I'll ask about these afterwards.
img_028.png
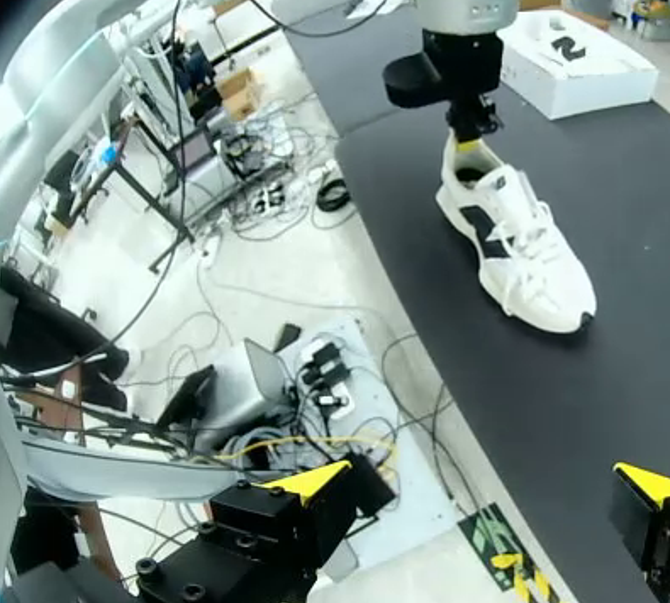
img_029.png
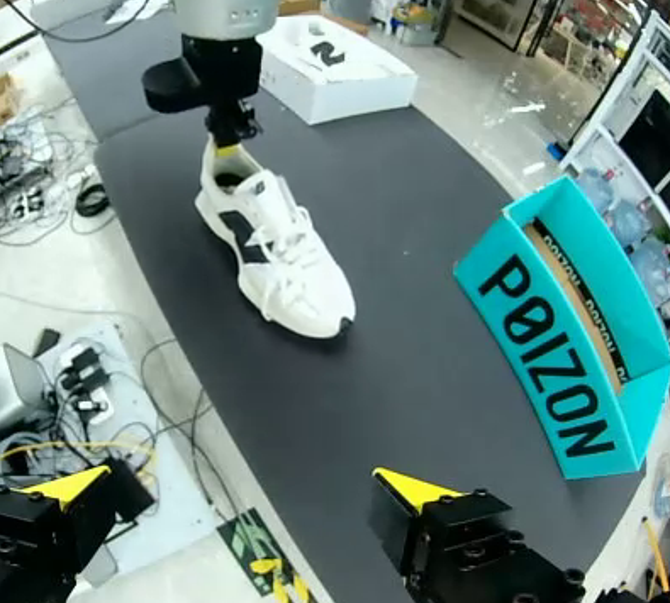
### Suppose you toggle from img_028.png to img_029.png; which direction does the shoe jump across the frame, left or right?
Left

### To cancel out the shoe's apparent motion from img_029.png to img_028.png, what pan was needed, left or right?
Right

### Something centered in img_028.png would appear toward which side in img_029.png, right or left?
Left

